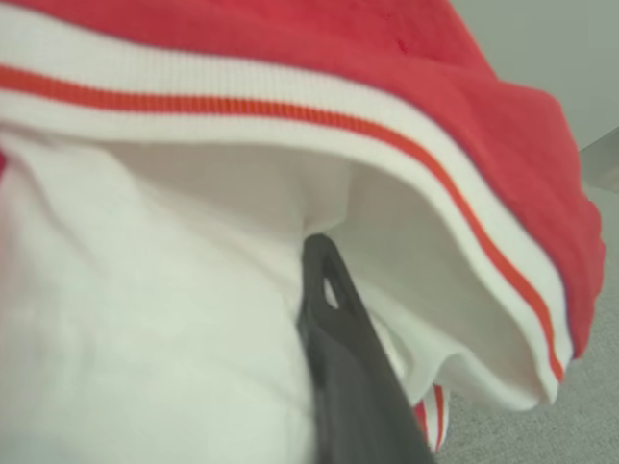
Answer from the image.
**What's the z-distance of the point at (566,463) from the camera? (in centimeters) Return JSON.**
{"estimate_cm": 22.1}

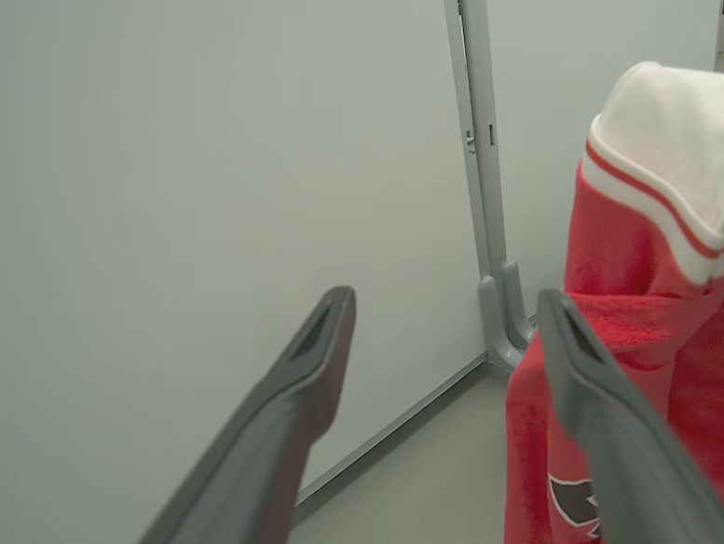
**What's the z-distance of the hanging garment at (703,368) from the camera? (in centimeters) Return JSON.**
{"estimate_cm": 15.1}

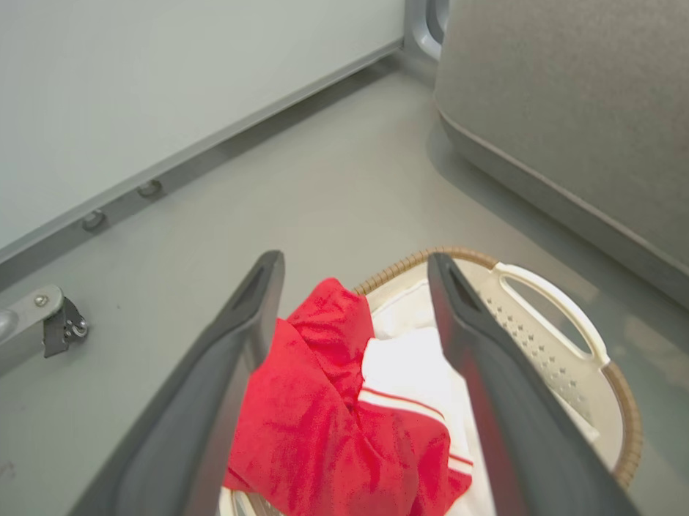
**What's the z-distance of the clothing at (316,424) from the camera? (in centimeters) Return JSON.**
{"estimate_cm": 27.6}

